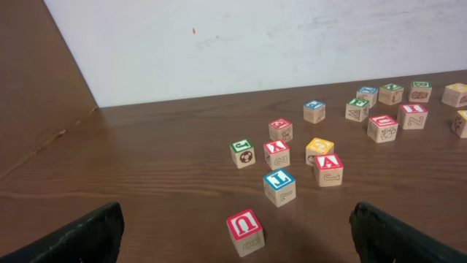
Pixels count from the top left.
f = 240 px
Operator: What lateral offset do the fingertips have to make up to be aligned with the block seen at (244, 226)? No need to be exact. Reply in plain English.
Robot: Should be 1 centimetre right.
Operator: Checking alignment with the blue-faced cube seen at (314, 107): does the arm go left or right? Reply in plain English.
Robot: Right for the blue-faced cube seen at (314, 107).
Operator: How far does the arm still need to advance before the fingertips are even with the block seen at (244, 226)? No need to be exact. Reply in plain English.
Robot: About 11 centimetres, forward only.
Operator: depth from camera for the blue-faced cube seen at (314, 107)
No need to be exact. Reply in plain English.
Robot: I'd estimate 44 centimetres.
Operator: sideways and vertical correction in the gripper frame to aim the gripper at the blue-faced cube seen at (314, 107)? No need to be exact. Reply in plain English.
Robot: It's 14 centimetres to the right and 8 centimetres down in the gripper's frame.
